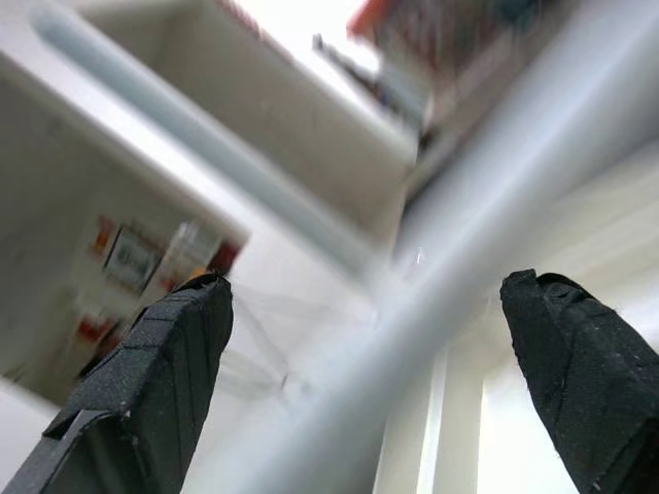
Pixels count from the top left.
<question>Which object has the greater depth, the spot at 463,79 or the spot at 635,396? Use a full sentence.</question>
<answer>In this photo, of the spot at 463,79 and the spot at 635,396, the more distant one is the spot at 463,79.</answer>
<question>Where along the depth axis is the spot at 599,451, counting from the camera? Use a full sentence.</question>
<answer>From where the picture was taken, the spot at 599,451 is about 6.8 cm away.</answer>
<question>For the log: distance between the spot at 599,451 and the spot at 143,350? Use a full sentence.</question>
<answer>A straight line from the spot at 599,451 to the spot at 143,350 would be 7.6 cm long.</answer>
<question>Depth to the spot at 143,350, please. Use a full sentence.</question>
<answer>Measured from the camera, the spot at 143,350 is 6.8 cm away.</answer>
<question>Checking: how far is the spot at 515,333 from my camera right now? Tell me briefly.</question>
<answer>The spot at 515,333 is at a depth of 9.6 cm.</answer>
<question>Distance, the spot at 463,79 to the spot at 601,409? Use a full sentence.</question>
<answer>The actual distance between the spot at 463,79 and the spot at 601,409 is close to 96.2 cm.</answer>
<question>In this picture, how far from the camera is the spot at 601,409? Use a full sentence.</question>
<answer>The z-distance from the camera to the spot at 601,409 is 6.6 cm.</answer>
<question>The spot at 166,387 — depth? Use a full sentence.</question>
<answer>The estimated depth of the spot at 166,387 from the camera is 6.7 cm.</answer>
